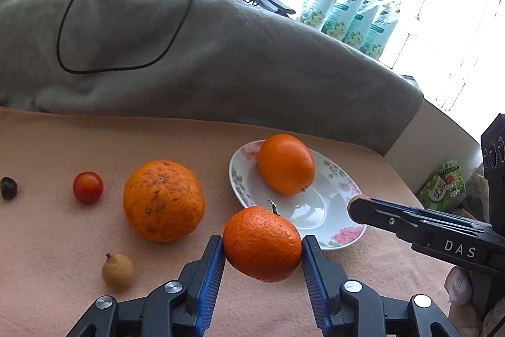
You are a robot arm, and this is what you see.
**Question:** Which direction, as seen by the camera, would carry the small orange located at (286, 165) toward the cherry tomato located at (88, 187) rather than away from it: right or left?
**Answer:** left

**Question:** If someone subtracted the length of the small orange located at (286, 165) from the length of the cherry tomato located at (88, 187) and got a negative number, did they make an error?
**Answer:** no

**Question:** Suppose the camera were aimed squarely at the small orange located at (286, 165). Which way, left or right, should it pan to center the cherry tomato located at (88, 187)?
**Answer:** left

